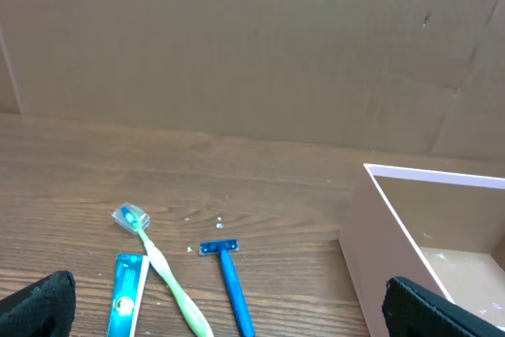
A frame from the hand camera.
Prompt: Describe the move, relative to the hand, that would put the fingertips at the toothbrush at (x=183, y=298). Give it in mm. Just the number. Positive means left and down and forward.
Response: (+43, +145, +129)

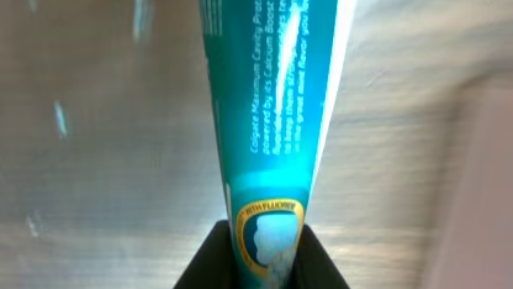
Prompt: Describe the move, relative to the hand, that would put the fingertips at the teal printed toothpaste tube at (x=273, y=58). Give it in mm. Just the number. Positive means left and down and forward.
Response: (-2, -50, -13)

